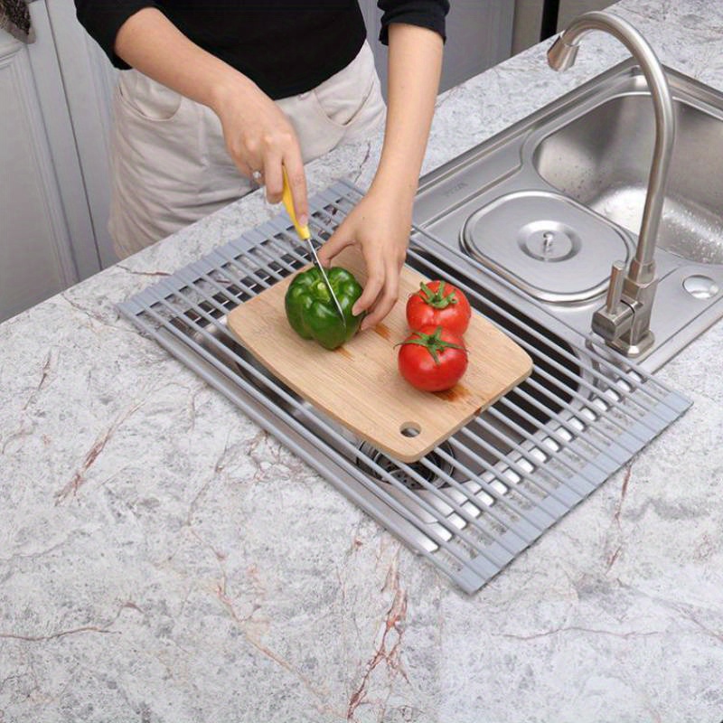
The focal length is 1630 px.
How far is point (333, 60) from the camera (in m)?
2.02
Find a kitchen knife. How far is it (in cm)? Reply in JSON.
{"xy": [309, 242], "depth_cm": 163.8}
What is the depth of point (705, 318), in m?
1.74
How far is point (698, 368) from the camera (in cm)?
168.8
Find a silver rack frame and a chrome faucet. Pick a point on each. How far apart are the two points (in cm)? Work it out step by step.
Silver rack frame: at (463, 470), depth ~ 157.3 cm
Chrome faucet: at (640, 272), depth ~ 164.6 cm
Offset across the image ~ 26.7 cm
Depth offset = 164.6 - 157.3 = 7.3 cm
Straight-line distance = sqrt(offset across the image**2 + depth offset**2) = sqrt(26.7**2 + 7.3**2) = 27.7 cm
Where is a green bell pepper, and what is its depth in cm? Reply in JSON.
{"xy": [323, 307], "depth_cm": 163.2}
